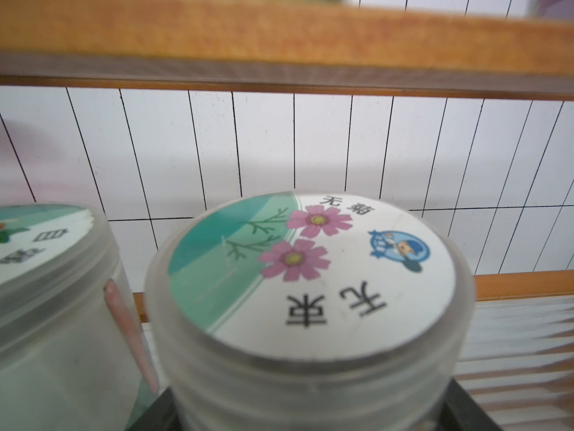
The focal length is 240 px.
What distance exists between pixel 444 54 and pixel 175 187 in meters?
0.357

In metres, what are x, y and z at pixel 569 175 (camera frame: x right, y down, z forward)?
(0.472, -0.064, 0.364)

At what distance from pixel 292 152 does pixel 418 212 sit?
8.64 inches

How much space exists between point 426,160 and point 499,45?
13.49 inches

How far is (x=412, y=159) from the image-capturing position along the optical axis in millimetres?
335

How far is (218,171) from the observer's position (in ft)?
1.124

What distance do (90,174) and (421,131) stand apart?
44.4 cm

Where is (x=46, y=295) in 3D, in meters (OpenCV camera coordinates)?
(-0.064, 0.020, 0.070)

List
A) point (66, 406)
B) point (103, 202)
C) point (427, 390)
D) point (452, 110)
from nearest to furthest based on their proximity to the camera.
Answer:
point (427, 390), point (66, 406), point (452, 110), point (103, 202)

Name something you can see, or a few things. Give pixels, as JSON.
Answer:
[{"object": "seed container", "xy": [316, 268]}]

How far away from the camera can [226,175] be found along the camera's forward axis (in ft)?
1.132

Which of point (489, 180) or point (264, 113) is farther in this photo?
point (489, 180)

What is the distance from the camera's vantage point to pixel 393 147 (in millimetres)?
327

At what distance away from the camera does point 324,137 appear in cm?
32.8

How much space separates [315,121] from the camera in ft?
1.048

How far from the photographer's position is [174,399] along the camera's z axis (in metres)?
0.068

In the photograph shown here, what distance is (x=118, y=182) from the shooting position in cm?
34.4

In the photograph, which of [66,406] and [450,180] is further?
[450,180]
